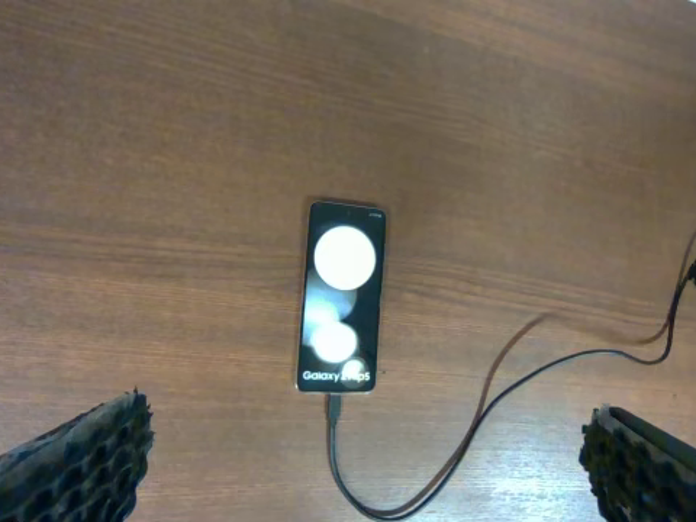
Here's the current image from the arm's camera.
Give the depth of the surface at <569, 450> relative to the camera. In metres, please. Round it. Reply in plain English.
In this image, the depth of the surface at <569, 450> is roughly 0.47 m.
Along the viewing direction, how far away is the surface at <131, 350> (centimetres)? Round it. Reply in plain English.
The camera sees the surface at <131, 350> at a depth of 38 cm.
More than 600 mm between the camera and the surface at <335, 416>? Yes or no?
No.
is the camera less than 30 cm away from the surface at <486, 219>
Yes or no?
No.
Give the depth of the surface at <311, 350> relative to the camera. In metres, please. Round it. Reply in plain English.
The surface at <311, 350> appears at a camera distance of 0.41 m.
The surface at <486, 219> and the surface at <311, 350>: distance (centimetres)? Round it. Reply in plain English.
Straight-line distance, the surface at <486, 219> to the surface at <311, 350>: 22 cm.
